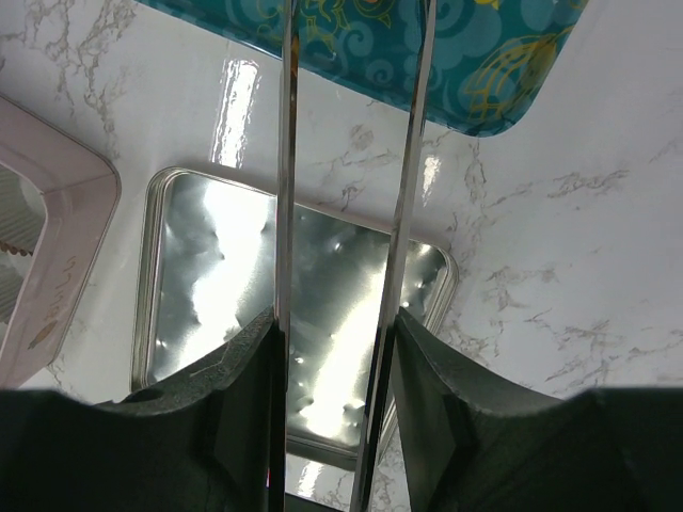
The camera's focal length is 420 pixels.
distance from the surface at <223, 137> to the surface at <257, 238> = 2.4 in
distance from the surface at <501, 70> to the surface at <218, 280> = 7.8 in
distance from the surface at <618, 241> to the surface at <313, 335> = 7.4 in
